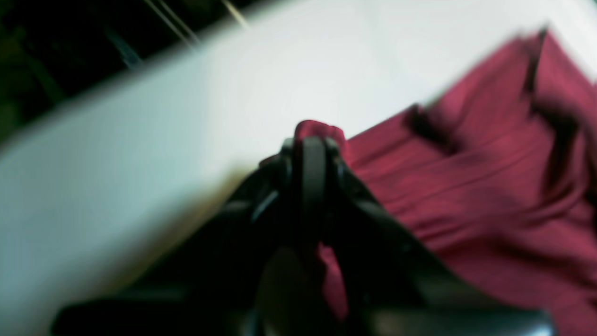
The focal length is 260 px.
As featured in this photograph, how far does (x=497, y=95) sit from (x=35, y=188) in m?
0.32

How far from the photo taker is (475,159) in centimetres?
17.9

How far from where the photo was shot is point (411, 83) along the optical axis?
0.668 feet

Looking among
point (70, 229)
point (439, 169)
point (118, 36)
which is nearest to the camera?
point (70, 229)

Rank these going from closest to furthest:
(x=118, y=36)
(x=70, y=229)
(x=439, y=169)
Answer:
1. (x=70, y=229)
2. (x=439, y=169)
3. (x=118, y=36)

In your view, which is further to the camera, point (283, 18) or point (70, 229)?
point (283, 18)

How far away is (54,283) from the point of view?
0.379ft

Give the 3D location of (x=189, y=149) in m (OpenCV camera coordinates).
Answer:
(-0.063, -0.011, 0.151)

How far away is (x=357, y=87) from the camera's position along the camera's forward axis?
0.630 ft

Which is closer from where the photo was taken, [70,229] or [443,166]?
[70,229]

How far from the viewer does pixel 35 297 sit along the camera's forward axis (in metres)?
0.11

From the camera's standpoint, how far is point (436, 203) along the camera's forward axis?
162 millimetres

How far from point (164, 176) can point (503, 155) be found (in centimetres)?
22.7

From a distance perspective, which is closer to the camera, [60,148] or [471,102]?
[60,148]

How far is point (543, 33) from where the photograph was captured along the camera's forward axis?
0.27 m

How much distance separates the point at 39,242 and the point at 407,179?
0.20 metres

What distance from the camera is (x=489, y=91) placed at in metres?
0.21

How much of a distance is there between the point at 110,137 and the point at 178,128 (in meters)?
0.04

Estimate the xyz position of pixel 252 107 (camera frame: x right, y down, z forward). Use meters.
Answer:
(-0.030, -0.040, 0.169)

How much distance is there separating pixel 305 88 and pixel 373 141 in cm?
6.1

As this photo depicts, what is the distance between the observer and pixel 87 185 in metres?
0.13

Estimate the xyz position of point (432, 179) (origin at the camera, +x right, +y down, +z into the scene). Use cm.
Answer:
(8.9, 0.7, 16.9)

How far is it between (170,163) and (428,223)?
0.16 m
